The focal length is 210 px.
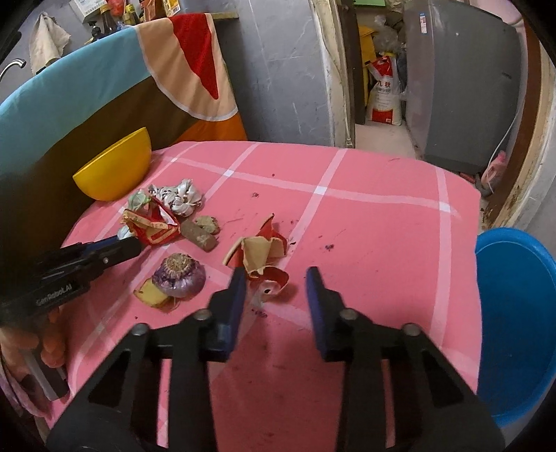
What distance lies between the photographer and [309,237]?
0.150 meters

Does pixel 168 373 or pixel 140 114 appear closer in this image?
pixel 168 373

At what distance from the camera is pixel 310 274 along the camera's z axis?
10.9 centimetres

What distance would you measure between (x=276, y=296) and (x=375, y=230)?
0.079 m

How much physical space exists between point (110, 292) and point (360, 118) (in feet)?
4.934

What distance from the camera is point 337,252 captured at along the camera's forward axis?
0.134 metres

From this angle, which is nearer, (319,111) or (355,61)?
(319,111)

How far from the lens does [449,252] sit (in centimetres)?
9.8

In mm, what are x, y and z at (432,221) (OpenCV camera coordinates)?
(109, 0, 118)

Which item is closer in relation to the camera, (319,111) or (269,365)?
(269,365)

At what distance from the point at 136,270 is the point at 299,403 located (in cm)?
16.8

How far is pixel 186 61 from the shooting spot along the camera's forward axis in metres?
0.312

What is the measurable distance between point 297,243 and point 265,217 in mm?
39

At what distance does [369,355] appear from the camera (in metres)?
0.054

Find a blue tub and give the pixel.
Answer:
[514, 313]

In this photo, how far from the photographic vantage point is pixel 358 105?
1.165m

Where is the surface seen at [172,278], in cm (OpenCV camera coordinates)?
(-6.9, 3.9, 12.9)

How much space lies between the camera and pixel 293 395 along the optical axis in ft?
0.262
